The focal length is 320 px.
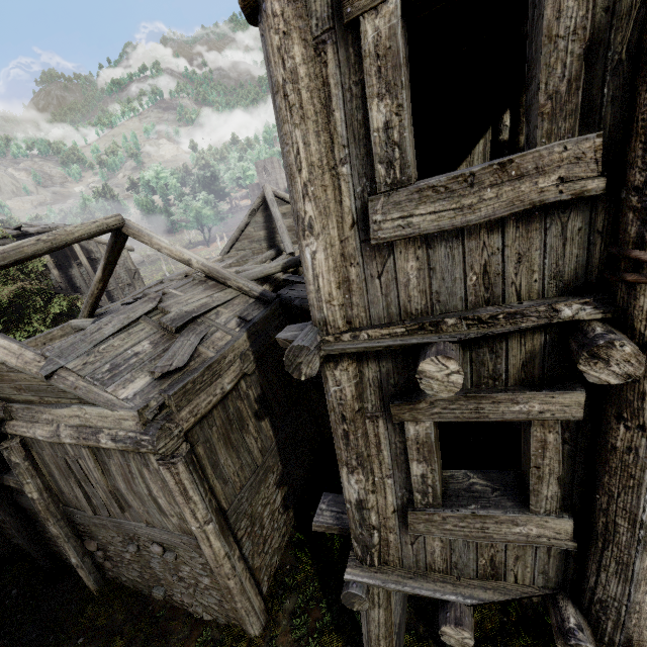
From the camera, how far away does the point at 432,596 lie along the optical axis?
10.5ft

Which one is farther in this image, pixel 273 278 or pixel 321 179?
pixel 273 278

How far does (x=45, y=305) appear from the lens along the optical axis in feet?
58.7

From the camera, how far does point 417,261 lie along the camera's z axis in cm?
236

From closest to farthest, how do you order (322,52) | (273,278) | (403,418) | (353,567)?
(322,52), (403,418), (353,567), (273,278)

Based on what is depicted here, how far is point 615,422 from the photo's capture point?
2166mm

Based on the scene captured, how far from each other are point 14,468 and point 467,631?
30.6 feet

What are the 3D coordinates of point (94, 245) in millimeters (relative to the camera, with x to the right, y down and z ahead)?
(-19885, -6804, 28094)

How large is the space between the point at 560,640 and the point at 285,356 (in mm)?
3432

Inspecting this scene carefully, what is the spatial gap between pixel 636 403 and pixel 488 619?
639 centimetres

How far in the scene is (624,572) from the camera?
244 cm

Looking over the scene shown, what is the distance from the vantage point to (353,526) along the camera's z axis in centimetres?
349

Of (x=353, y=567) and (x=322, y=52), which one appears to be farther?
(x=353, y=567)

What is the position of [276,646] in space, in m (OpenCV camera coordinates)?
(-0.96, 6.60, 6.61)

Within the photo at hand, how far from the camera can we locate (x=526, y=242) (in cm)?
211

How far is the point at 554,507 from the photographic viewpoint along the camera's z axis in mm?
2684

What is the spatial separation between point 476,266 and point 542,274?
0.41 metres

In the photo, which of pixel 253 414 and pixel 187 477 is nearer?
pixel 187 477

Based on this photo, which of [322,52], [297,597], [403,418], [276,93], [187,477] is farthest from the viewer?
[297,597]

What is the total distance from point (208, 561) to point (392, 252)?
689cm

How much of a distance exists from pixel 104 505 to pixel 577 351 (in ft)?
29.3

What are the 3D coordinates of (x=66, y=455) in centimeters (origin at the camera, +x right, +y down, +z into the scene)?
(-540, 277, 679)

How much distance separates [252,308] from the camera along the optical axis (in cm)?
868
